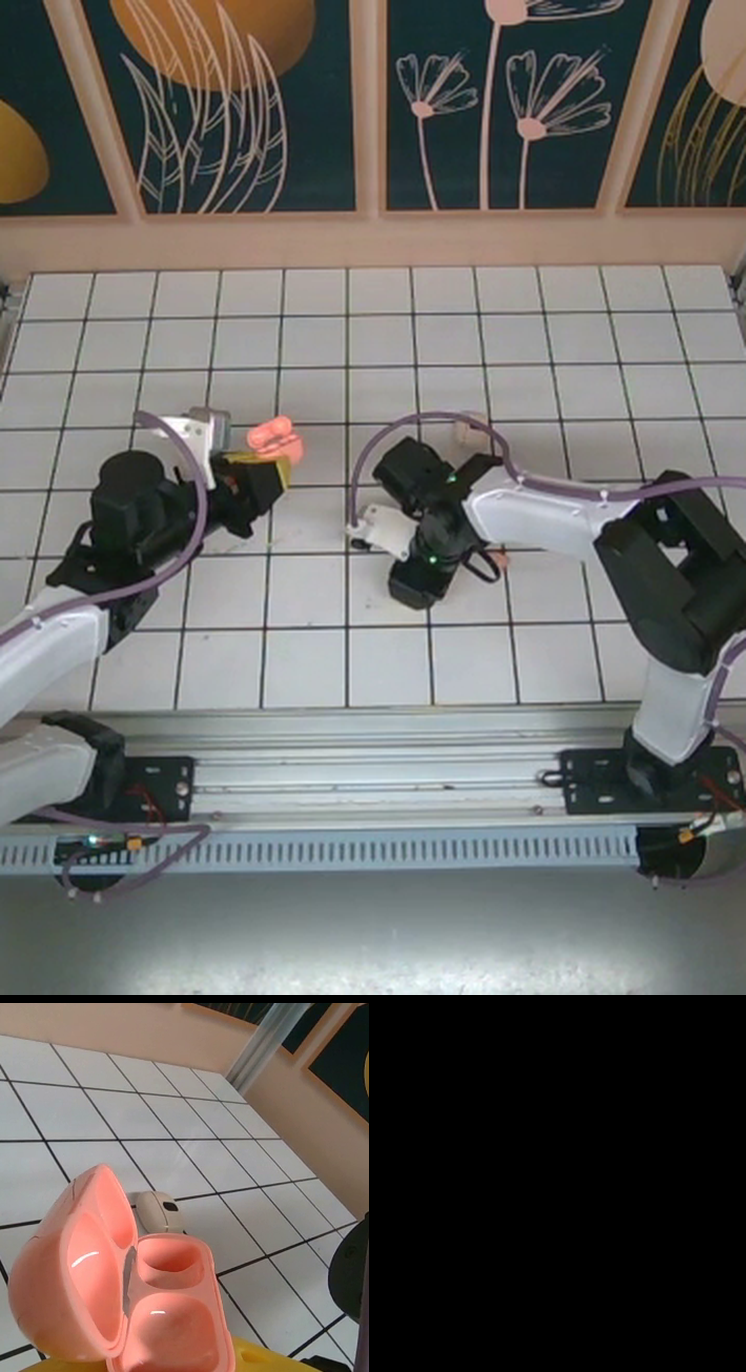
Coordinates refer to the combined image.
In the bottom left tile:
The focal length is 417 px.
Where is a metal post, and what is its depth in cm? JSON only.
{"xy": [292, 1024], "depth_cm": 79.4}
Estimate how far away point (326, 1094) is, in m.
0.771
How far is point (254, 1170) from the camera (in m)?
0.627
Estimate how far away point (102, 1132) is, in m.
0.495
